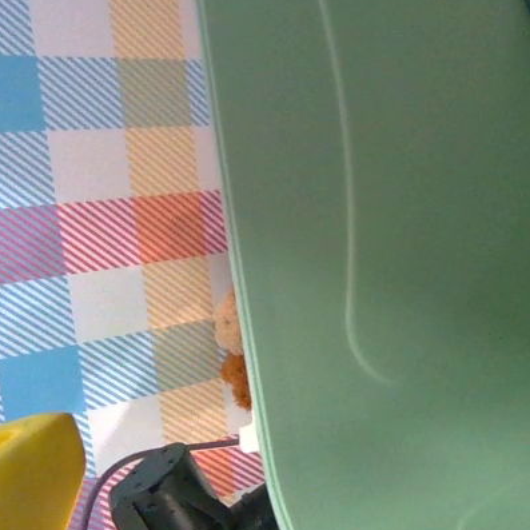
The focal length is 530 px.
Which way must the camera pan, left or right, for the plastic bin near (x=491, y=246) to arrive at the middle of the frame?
right

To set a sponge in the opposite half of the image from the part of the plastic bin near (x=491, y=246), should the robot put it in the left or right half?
left

